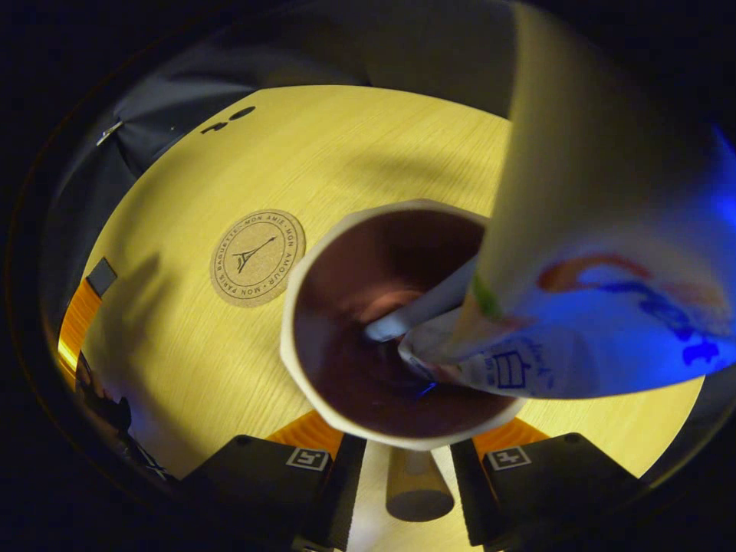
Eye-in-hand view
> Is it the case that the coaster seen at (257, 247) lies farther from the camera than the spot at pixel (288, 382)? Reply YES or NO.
YES.
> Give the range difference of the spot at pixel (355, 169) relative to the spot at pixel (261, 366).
57mm.
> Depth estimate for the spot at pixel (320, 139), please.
238mm.
